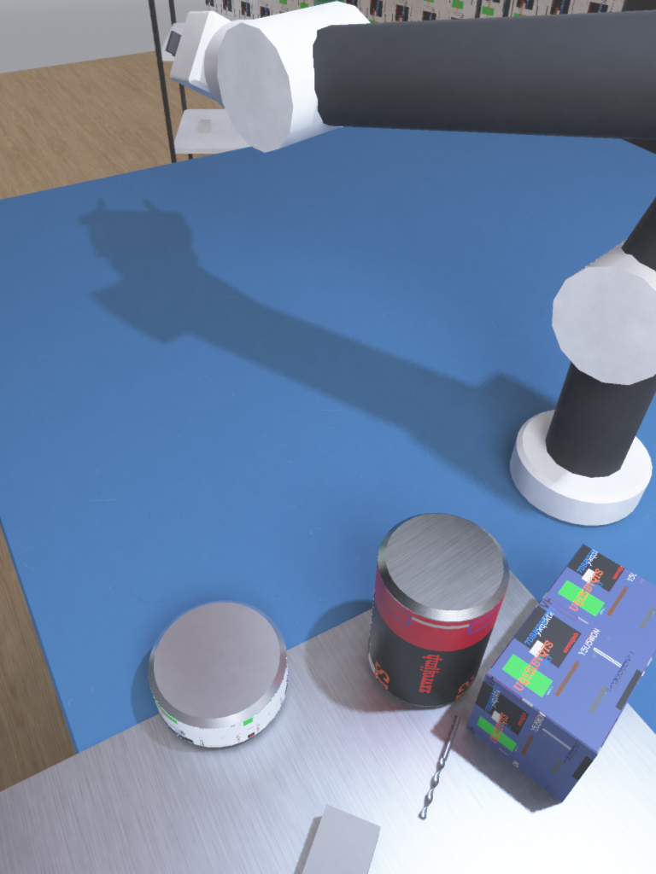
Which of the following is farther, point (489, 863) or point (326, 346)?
point (326, 346)

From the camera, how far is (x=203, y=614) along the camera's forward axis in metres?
0.444

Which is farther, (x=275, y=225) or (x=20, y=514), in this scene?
(x=275, y=225)

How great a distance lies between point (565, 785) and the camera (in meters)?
0.385

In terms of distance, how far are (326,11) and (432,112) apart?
0.123 m

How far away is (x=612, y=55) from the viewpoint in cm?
35.8

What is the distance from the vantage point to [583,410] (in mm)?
502

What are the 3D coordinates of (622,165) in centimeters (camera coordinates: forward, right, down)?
(104.9, 44.8, -41.5)

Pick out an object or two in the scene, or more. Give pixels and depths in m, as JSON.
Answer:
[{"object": "can", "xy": [219, 672], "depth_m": 0.415}]

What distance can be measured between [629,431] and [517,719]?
234 millimetres

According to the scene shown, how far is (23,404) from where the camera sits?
25.20 inches

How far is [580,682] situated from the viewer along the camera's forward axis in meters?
0.375

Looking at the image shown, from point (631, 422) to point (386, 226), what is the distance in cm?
50.1

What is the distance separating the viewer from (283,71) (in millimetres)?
446

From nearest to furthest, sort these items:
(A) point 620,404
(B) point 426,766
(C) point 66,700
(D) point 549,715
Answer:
(D) point 549,715 < (B) point 426,766 < (C) point 66,700 < (A) point 620,404

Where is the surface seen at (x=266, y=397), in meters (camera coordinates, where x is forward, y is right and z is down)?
(0.652, -0.059, -0.038)

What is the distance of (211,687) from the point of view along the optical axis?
1.341 feet

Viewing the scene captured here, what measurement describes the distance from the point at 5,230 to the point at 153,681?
69.0cm
